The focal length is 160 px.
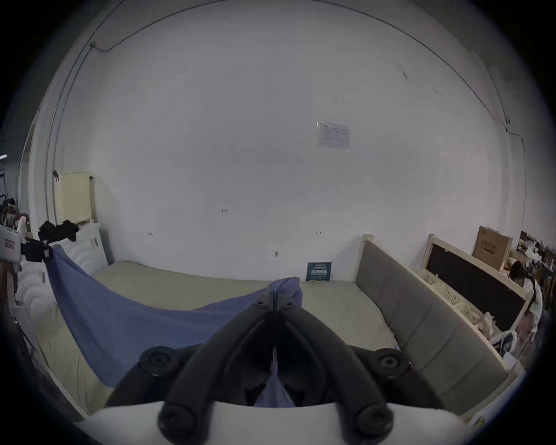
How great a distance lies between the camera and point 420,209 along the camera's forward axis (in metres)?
1.05

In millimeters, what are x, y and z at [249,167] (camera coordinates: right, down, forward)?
(-173, -335, 949)

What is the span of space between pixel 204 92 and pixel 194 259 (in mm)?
1176

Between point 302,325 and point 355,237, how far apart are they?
44.99 inches

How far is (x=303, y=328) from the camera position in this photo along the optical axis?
6.7 cm

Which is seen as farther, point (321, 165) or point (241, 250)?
point (241, 250)

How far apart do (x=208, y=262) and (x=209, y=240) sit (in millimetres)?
168

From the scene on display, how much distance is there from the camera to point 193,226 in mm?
1017

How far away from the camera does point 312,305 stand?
0.83m

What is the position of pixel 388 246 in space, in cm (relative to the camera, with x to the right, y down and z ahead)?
(87.5, 19.2, 111.4)

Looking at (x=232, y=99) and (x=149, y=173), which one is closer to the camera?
(x=232, y=99)

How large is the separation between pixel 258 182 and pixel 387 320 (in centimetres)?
105.1

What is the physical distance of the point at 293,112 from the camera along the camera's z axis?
34.41 inches

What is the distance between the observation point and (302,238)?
1.07m

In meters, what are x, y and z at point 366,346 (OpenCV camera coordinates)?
(0.379, 0.529, 0.505)

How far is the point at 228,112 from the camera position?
2.810 ft

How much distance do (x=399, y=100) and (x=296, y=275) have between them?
1.62 metres

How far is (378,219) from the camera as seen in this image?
1.05m

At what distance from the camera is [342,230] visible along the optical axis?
3.485ft

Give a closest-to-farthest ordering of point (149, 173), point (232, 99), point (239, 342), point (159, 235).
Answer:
point (239, 342), point (232, 99), point (149, 173), point (159, 235)

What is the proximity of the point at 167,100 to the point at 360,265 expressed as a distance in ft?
5.95

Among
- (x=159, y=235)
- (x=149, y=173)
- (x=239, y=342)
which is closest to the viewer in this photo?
(x=239, y=342)

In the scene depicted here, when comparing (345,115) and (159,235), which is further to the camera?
(159,235)
